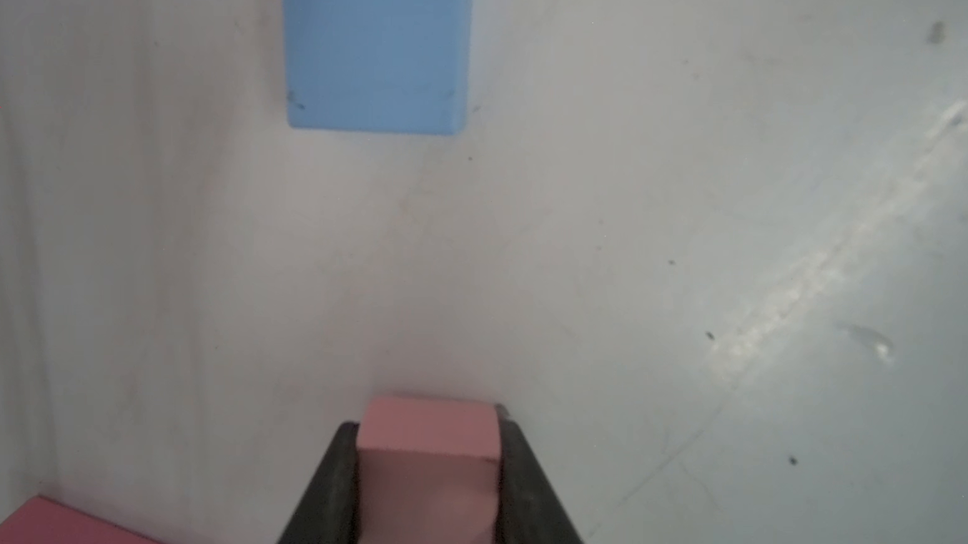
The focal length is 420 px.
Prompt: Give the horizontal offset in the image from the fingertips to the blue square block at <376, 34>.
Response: Left by 8 millimetres

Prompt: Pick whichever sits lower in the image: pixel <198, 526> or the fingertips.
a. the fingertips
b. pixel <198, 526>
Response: b. pixel <198, 526>

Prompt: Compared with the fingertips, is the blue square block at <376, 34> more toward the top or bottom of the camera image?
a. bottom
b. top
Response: b. top

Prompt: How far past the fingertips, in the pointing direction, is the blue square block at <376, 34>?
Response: 10 millimetres

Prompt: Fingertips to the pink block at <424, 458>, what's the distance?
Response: 15 millimetres

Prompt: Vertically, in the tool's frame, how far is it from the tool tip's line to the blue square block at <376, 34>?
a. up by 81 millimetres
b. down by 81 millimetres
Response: a. up by 81 millimetres

